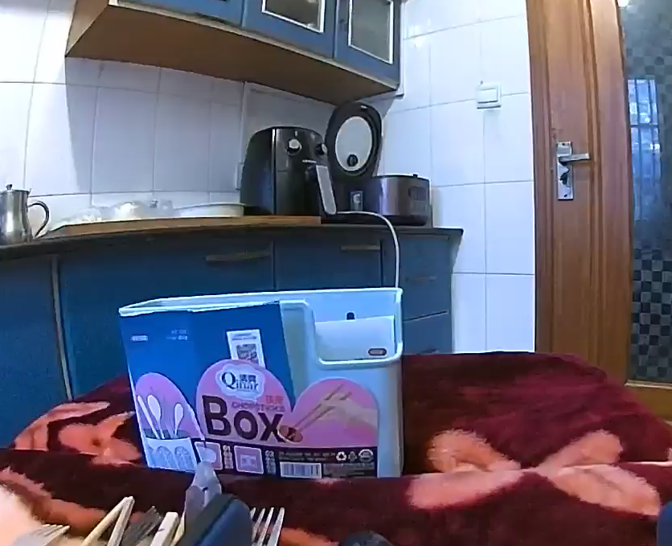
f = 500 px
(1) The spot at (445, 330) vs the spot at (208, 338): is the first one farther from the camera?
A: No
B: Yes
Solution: B
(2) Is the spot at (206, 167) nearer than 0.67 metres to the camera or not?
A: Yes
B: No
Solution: B
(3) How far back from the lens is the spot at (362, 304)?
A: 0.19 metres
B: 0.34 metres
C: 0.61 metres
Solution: B
